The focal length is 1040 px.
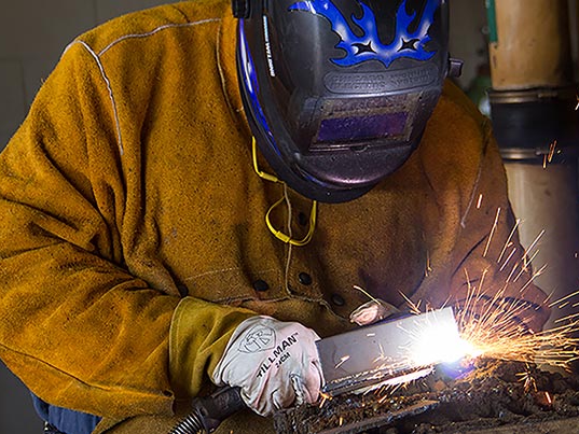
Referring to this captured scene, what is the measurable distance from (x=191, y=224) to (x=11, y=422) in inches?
71.2

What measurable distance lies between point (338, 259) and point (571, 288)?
4.35 ft

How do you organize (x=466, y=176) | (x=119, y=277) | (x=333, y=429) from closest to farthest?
(x=333, y=429) < (x=119, y=277) < (x=466, y=176)

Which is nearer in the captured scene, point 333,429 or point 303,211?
point 333,429

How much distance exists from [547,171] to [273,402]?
1.63 meters

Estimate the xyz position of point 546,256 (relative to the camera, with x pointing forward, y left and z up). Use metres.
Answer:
(3.12, -0.77, -0.12)

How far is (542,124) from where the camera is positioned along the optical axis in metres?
2.99

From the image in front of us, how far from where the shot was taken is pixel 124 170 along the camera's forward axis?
6.35 feet

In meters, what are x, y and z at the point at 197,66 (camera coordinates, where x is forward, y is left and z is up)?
(2.04, 0.18, 0.30)

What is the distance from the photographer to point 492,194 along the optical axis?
7.40 feet

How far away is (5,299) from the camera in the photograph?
183cm

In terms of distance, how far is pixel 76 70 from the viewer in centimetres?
194

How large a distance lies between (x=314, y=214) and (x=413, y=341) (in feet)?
1.48

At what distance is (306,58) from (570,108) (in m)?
1.54

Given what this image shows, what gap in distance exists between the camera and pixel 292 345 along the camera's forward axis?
172 centimetres

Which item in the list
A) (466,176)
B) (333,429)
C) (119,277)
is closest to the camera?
(333,429)

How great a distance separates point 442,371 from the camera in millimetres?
1774

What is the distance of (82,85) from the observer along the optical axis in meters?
1.92

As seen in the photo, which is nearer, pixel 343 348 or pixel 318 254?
pixel 343 348

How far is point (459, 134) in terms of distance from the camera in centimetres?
226

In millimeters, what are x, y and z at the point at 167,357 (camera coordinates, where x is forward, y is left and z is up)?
(1807, 211, -243)

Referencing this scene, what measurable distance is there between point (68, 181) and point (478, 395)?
820mm

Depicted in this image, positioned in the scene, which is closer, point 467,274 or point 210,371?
point 210,371
